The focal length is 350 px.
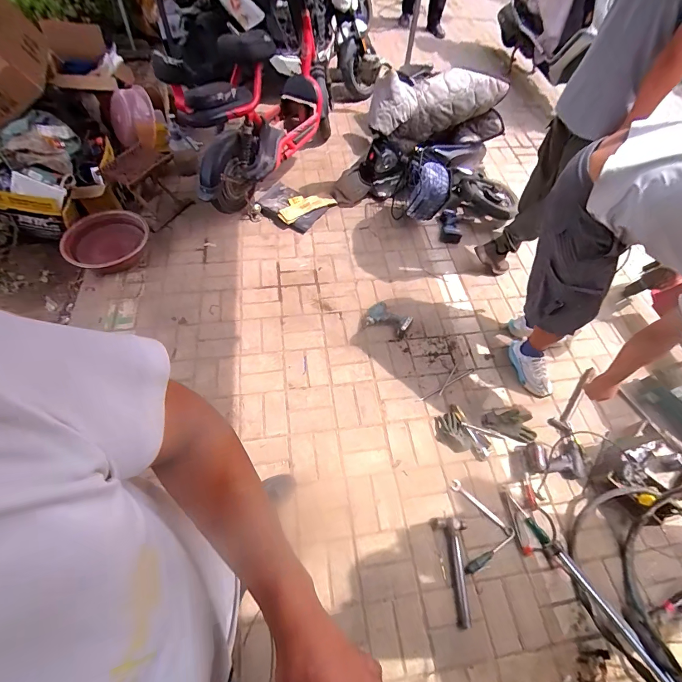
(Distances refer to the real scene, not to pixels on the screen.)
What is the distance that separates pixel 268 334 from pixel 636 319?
73.67 inches

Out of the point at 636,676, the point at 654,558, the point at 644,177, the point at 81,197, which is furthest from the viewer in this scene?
the point at 81,197

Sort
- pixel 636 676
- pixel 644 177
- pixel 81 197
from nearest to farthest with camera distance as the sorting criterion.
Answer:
pixel 644 177 → pixel 636 676 → pixel 81 197

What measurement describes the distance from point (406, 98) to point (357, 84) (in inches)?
38.77

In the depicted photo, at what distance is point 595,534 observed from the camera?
1287 mm

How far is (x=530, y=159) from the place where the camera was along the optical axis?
92.04 inches

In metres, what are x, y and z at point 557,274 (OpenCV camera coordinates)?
(0.724, -0.222, 1.160)

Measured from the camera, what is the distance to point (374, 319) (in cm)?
169.6

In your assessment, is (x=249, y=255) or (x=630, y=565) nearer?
(x=630, y=565)

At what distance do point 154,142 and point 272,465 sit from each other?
200.3cm

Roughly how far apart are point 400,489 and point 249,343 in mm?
907

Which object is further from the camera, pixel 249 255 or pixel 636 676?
pixel 249 255

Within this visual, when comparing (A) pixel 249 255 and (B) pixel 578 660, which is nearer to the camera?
(B) pixel 578 660

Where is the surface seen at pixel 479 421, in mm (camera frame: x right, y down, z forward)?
(589, 343, 1480)

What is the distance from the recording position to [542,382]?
1.525 m

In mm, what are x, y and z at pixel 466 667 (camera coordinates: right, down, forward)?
(388, 1006, 1070)

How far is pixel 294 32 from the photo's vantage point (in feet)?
5.906

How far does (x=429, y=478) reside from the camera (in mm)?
1362

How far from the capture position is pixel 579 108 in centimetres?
129.0

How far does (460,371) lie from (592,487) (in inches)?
25.93

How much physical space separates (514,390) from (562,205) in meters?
0.819

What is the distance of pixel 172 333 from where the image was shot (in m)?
1.631

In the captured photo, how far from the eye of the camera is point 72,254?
5.235 ft
